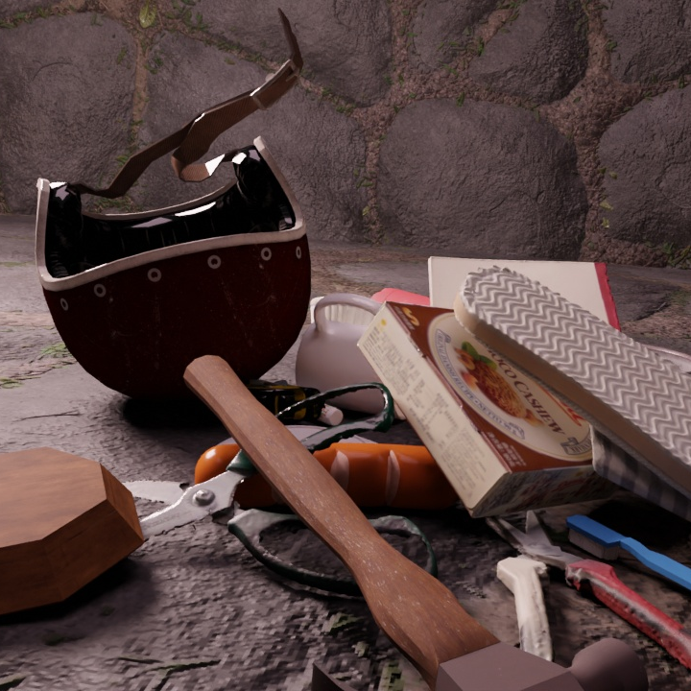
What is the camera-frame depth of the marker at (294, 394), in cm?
75.4
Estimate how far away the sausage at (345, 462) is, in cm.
53.6
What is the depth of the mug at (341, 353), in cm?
74.5
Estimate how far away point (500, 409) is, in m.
0.549
